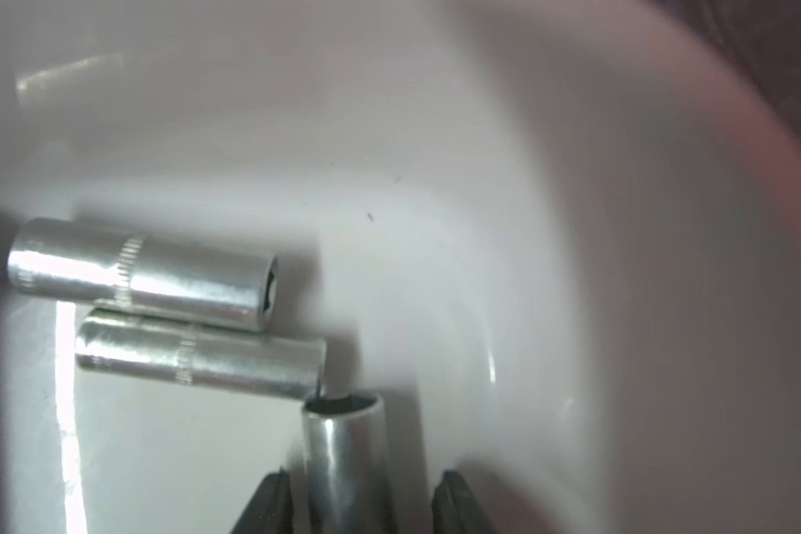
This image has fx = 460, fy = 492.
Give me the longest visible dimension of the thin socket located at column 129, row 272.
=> 51 mm
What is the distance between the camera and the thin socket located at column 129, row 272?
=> 91 mm
